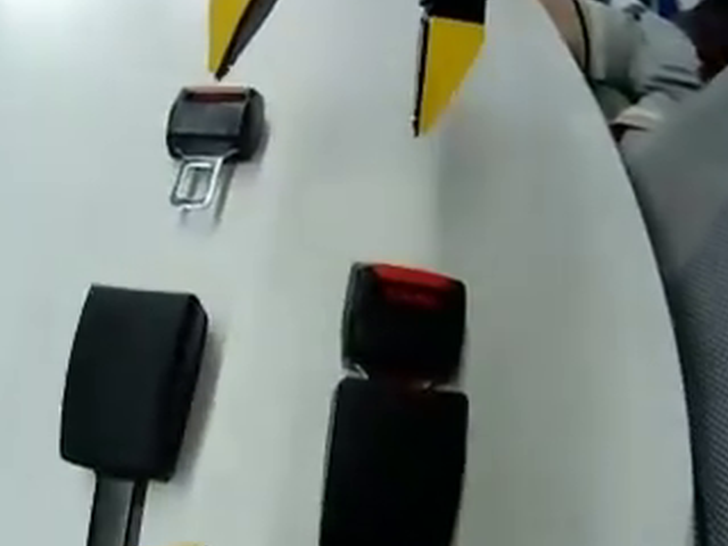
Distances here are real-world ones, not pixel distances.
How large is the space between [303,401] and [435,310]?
0.217 ft

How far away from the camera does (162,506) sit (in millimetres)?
161

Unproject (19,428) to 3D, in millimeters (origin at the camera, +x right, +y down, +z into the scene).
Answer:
(-152, 67, 165)

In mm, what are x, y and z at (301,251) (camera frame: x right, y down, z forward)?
(-30, -11, 231)

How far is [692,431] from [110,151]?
0.384 metres

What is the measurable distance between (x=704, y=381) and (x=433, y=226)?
189 mm

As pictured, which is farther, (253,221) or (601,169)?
(601,169)

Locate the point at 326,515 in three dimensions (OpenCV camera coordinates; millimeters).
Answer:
(-11, 82, 148)

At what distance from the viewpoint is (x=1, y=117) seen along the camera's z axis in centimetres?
26.5

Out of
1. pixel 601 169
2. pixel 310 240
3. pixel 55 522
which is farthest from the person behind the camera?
pixel 601 169

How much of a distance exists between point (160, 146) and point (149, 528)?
0.682 ft

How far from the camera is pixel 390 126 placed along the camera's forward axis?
28.8cm

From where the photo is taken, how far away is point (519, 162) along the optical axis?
0.951ft

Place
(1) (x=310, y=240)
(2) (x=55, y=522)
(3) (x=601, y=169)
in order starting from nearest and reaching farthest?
1. (2) (x=55, y=522)
2. (1) (x=310, y=240)
3. (3) (x=601, y=169)

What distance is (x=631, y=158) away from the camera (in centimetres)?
31.0

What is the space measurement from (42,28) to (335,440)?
1.451 ft

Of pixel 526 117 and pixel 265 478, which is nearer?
pixel 265 478

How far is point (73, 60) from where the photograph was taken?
30.2 cm

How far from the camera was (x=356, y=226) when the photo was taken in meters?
0.244

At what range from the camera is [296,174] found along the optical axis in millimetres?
258

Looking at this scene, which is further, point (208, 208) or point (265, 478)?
point (208, 208)

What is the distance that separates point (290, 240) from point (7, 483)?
0.178m

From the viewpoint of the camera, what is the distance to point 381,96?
11.95 inches
